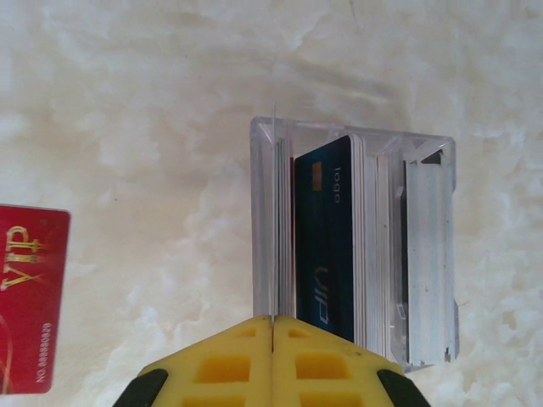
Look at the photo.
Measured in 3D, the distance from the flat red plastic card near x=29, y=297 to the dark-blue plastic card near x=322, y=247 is 5.4in.
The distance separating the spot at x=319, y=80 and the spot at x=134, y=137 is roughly 4.1in.
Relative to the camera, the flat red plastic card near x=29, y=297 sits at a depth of 6.0in.
